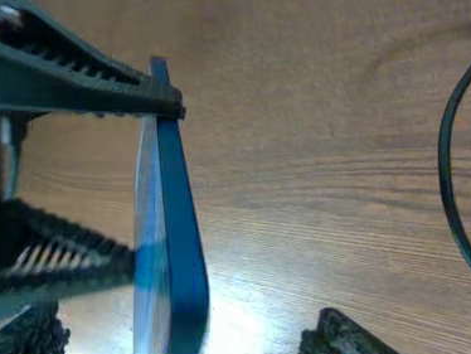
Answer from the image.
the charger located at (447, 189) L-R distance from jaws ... Right: 14.7 centimeters
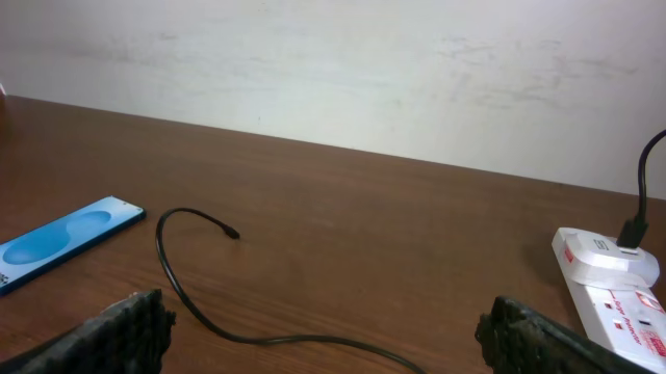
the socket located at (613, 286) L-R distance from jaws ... Right: 26.0 centimeters
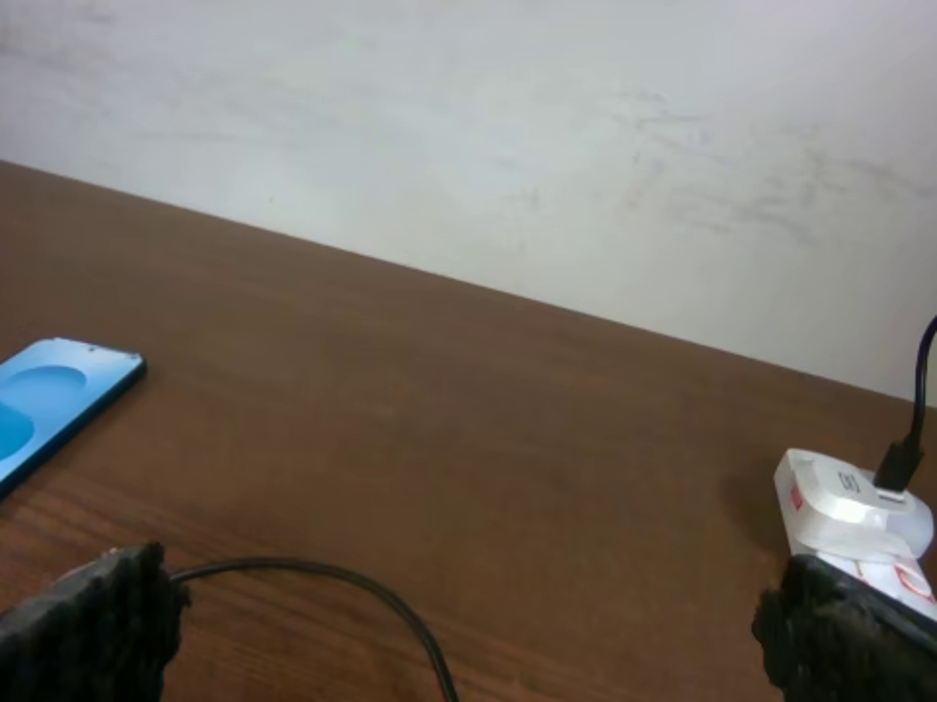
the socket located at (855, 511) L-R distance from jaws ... Right: 19.8 centimeters
